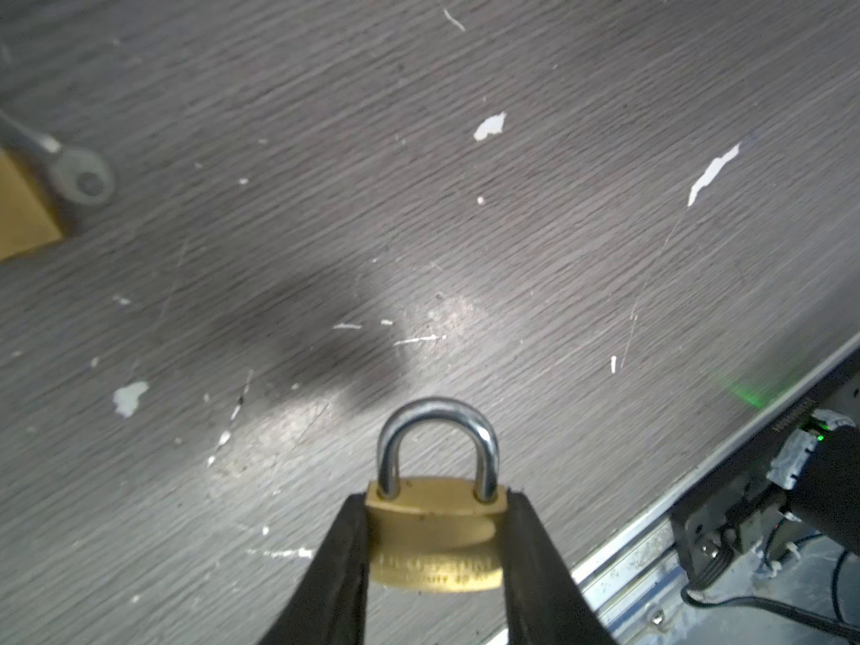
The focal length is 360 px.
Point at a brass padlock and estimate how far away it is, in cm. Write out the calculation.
Pixel: (436, 518)
Endpoints: (430, 590), (443, 398)
Apparent size = √((443 - 430)² + (590 - 398)²) = 192 px
Physical size ≈ 4.7 cm
Distance from the camera = focal length × physical size / apparent size = 360 × 4.7 / 192 = 8.8 cm
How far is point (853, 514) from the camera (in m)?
0.197
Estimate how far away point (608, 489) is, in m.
0.193
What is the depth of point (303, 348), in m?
0.120
